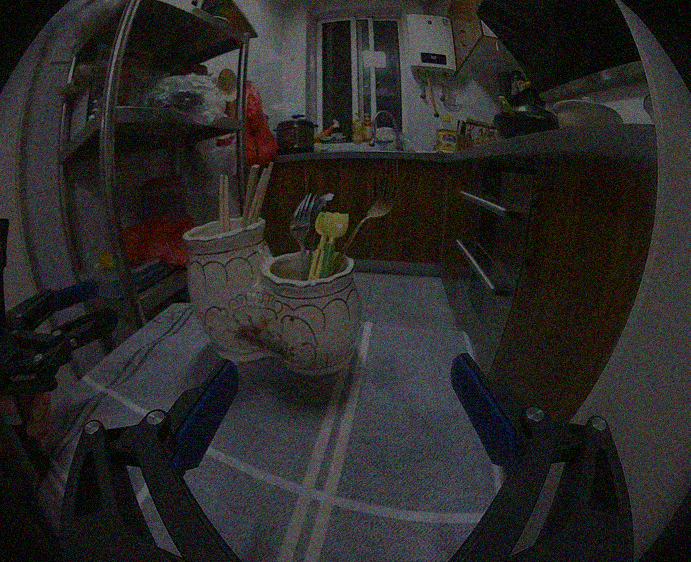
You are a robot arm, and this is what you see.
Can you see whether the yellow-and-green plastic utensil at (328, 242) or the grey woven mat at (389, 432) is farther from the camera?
yellow-and-green plastic utensil
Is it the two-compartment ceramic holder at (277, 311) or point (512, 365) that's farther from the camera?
point (512, 365)
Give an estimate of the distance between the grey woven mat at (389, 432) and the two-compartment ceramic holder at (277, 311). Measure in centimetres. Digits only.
13.0
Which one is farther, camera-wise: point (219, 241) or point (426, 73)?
point (426, 73)
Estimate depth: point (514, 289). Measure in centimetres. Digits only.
56.2
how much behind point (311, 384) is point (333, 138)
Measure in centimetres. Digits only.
172.7
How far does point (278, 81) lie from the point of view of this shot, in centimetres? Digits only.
159.7
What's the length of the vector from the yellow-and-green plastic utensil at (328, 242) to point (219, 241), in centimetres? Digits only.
9.9
